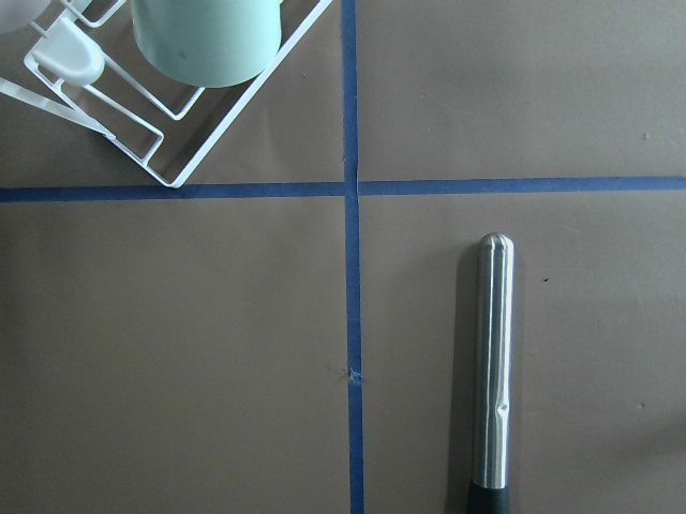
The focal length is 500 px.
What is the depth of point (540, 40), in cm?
34.1
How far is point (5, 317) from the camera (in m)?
0.347
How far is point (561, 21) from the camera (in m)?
0.340
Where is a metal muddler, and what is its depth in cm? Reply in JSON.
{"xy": [489, 497], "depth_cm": 34.2}
